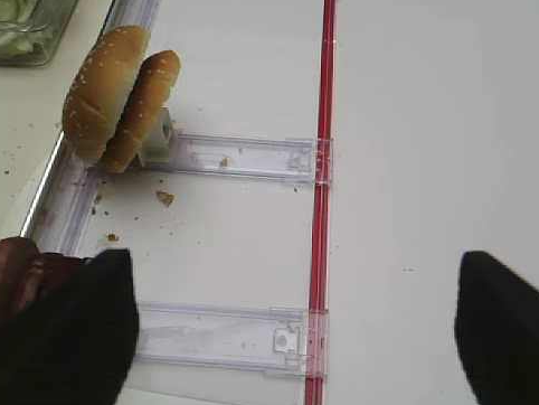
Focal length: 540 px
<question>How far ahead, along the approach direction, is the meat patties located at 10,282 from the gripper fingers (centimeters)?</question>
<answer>13.0 cm</answer>
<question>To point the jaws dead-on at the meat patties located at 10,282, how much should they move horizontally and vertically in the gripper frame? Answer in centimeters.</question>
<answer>Left by 14.1 cm, down by 9.1 cm</answer>
